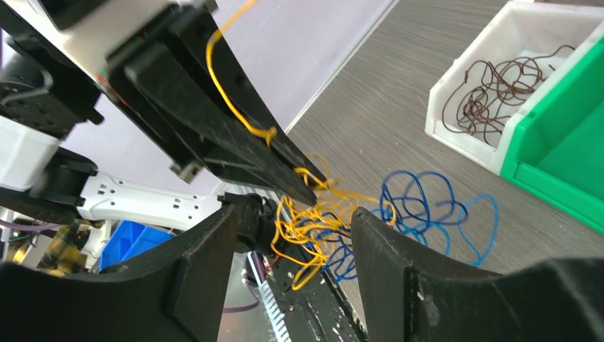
Operator: If the glossy green plastic bin seen at (554, 157) were knocked straight sideways toward the closer of the photo's left and right edges, which edge would it head for, left or right?
Robot: right
Operator: Does a rightward nudge carry the glossy green plastic bin seen at (554, 157) away from the centre or toward the centre of the image?
Robot: away from the centre
